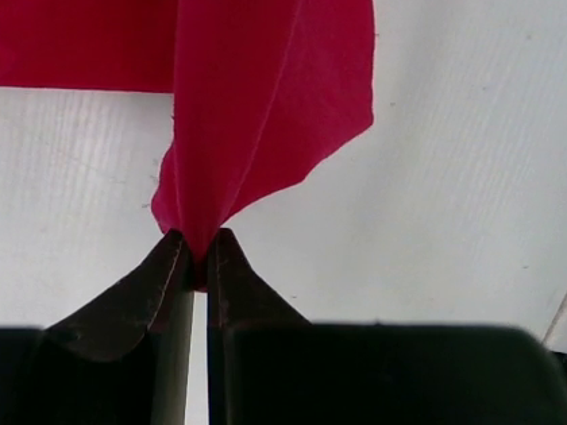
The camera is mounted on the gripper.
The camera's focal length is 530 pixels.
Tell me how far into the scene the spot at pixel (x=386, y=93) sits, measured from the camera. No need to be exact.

295mm

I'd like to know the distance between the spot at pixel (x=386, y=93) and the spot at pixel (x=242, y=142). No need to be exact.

189mm

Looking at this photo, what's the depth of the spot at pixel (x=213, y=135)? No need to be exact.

123mm

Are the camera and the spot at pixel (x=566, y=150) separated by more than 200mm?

yep

